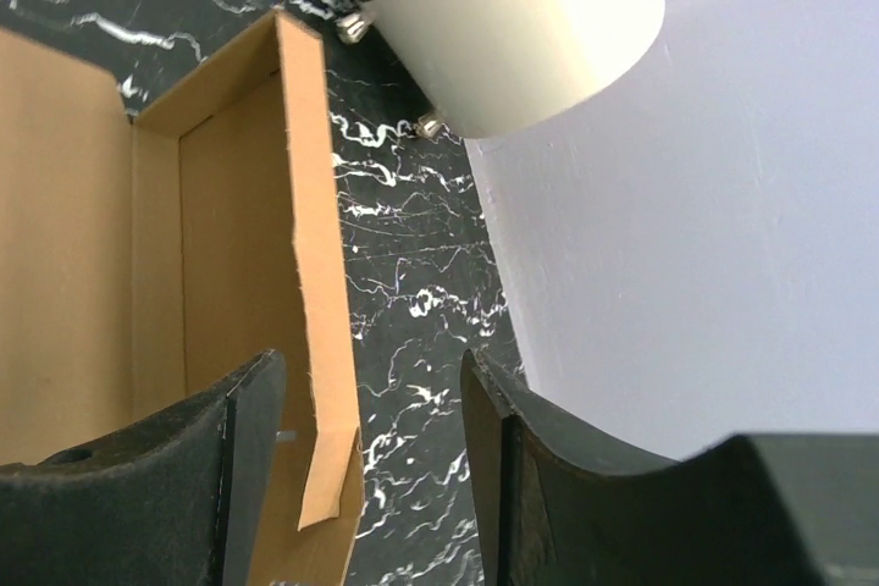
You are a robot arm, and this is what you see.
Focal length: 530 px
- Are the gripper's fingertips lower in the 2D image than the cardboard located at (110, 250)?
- Yes.
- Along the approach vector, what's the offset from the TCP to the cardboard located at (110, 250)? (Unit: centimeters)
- Approx. 12.9 cm.
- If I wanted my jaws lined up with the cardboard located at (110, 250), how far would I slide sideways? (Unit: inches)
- Close to 6.0 in left.
